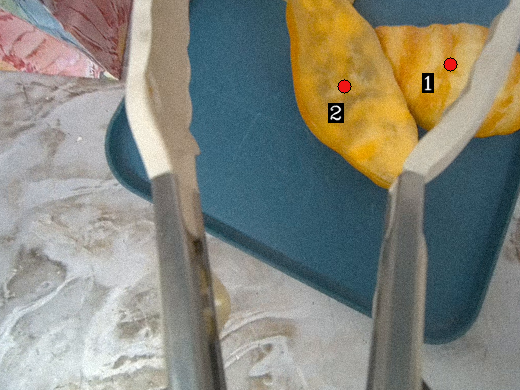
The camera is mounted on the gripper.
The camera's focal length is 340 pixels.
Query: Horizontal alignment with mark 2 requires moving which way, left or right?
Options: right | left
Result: right
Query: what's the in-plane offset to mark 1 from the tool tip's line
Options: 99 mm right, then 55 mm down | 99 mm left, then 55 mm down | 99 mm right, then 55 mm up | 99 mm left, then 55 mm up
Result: 99 mm right, then 55 mm up
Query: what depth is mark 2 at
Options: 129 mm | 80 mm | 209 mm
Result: 209 mm
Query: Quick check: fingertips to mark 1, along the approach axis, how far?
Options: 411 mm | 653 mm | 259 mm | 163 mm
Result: 163 mm
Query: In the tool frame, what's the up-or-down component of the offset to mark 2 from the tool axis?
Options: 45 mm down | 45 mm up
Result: 45 mm up
